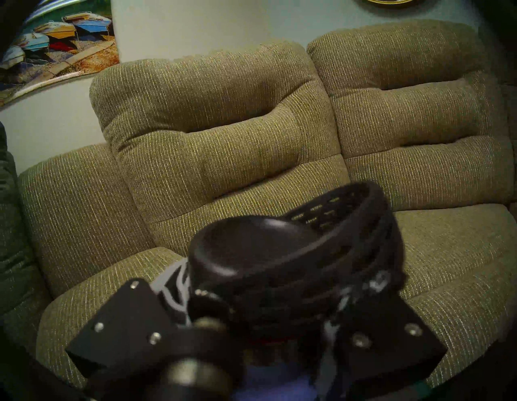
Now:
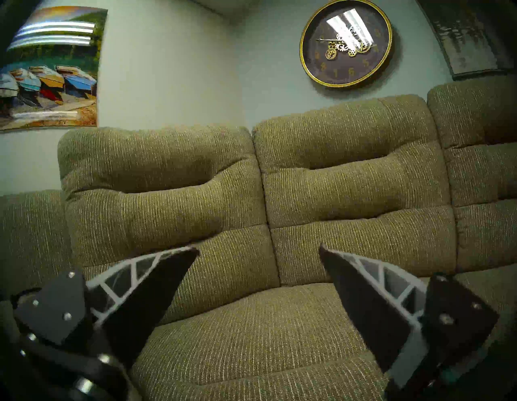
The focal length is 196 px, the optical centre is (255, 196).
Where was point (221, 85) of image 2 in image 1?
[245, 7]
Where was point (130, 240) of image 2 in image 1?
[207, 184]
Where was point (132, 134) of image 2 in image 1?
[180, 62]
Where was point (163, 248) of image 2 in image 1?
[241, 188]
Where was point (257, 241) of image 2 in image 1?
[337, 172]
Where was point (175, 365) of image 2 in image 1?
hidden
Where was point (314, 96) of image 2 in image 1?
[358, 12]
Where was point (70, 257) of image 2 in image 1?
[137, 215]
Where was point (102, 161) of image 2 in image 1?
[154, 96]
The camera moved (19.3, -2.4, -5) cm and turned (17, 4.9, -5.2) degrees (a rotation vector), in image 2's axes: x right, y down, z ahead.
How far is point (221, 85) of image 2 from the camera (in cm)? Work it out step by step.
Same point in image 1: (245, 7)
Lens distortion: too large to triangulate
Estimated depth ~ 151.2 cm
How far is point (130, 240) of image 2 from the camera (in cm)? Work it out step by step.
Same point in image 1: (207, 184)
Lens distortion: too large to triangulate
Estimated depth ~ 54.2 cm
